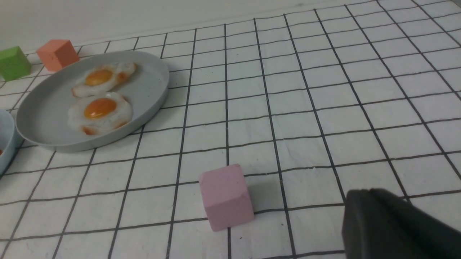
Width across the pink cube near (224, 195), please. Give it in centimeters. Around 3.5 cm, I'd say.
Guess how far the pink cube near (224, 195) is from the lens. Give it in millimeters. It's about 243 mm away.
